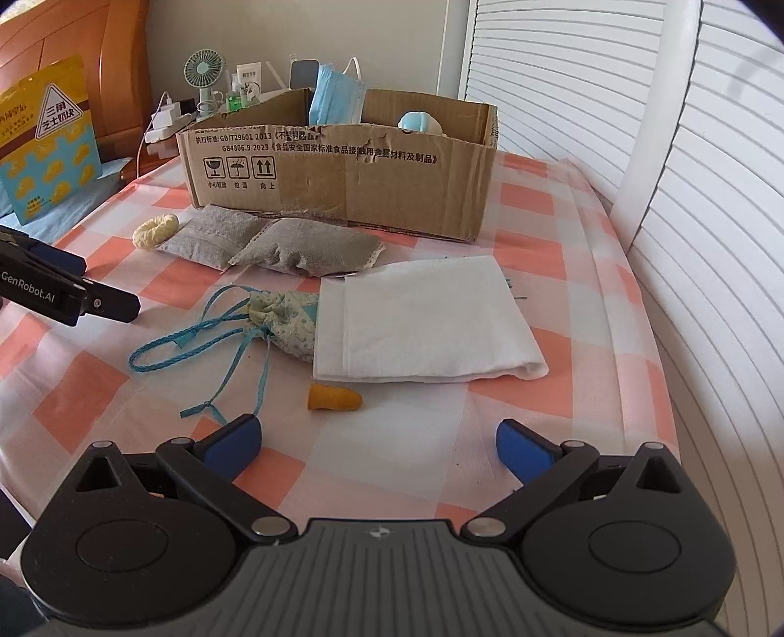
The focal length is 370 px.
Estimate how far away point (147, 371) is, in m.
0.17
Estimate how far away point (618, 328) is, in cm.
20.1
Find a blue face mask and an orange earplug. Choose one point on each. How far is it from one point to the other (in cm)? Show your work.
Blue face mask: pixel (336, 96), depth ~ 33.9 cm
Orange earplug: pixel (334, 398), depth ~ 15.5 cm
Difference across the image ~ 29.5 cm
Depth difference = 33.9 - 15.5 = 18.4 cm
Distance = sqrt(difference across the image**2 + depth difference**2) = sqrt(29.5**2 + 18.4**2) = 34.8 cm
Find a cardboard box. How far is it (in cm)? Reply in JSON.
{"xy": [343, 182], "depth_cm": 24.1}
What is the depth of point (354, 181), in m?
0.24
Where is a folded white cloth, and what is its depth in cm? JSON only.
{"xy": [427, 319], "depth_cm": 17.9}
